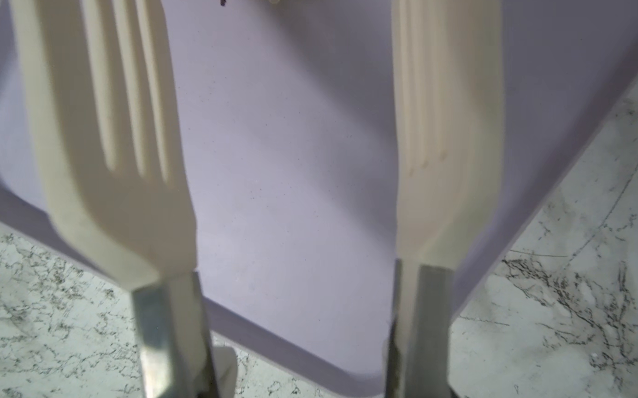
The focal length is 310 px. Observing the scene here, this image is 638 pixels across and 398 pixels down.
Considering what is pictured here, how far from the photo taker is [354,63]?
15.5 centimetres

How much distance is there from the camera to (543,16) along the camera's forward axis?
15.8 centimetres

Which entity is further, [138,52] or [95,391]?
[95,391]

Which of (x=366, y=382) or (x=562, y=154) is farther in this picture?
(x=366, y=382)

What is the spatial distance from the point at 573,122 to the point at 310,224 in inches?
6.16

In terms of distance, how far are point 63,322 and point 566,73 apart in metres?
0.313

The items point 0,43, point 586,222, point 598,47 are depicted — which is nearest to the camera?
point 0,43

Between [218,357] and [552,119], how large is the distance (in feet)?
0.649

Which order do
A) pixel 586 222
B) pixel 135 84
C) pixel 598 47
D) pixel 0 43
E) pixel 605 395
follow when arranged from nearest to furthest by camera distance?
pixel 135 84
pixel 0 43
pixel 598 47
pixel 586 222
pixel 605 395

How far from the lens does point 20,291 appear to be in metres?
0.175

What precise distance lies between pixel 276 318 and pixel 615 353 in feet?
0.772

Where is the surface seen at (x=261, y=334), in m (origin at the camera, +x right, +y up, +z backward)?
(-0.035, -0.076, -0.191)

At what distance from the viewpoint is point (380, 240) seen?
7.22 inches

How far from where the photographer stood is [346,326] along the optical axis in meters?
0.197

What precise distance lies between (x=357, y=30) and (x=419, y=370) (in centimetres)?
14.1

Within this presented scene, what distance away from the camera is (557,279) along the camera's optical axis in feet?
0.676

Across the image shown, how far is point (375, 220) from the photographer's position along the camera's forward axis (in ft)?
0.589

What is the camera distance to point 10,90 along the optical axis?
14.5cm

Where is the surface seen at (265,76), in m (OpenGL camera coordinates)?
(-0.027, 0.058, -0.152)

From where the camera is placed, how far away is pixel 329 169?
0.169m

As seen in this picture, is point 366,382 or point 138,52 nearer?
point 138,52

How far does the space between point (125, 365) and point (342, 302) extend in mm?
140

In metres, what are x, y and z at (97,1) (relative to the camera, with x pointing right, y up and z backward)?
(-0.046, 0.038, -0.060)
